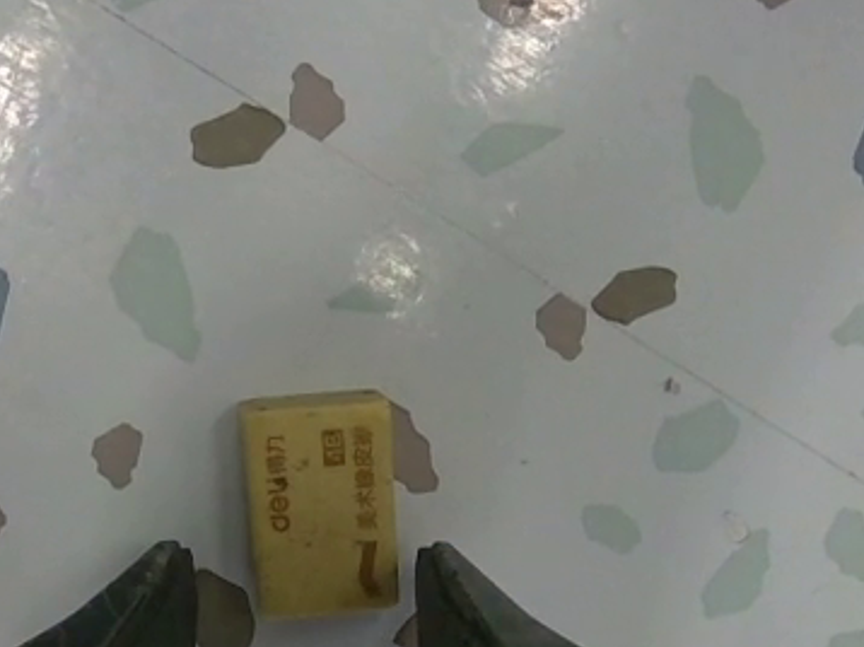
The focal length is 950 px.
- Hey, how wide's the tan eraser?
- 2.1 centimeters
- How long is the tan eraser, measured along its longest visible side?
- 3.3 centimeters
- Give me the depth of the tan eraser.
- 14.0 centimeters
